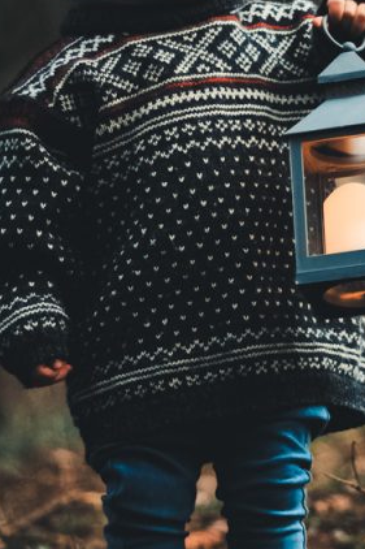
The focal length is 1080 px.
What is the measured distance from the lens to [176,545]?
2516 millimetres

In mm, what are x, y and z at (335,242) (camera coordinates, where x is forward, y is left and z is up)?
(2337, -333, 69)

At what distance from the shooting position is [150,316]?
249cm

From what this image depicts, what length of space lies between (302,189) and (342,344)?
1.49 feet

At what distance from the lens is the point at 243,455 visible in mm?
2522

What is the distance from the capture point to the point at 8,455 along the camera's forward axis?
22.8ft

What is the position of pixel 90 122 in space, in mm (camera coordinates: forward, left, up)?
(2641, 222, 366)

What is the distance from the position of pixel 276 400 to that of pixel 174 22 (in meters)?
0.95

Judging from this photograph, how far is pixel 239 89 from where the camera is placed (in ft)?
8.50

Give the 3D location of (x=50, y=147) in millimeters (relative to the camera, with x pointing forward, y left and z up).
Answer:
(2609, 313, 302)

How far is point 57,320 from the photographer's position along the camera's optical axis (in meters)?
2.49

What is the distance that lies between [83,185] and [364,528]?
1.99m

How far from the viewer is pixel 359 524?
13.3 feet

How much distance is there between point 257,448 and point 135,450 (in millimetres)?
279

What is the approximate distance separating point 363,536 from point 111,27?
2.13 m

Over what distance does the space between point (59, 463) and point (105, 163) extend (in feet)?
12.8

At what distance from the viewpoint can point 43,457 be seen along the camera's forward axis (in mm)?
6654

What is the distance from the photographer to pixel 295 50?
104 inches
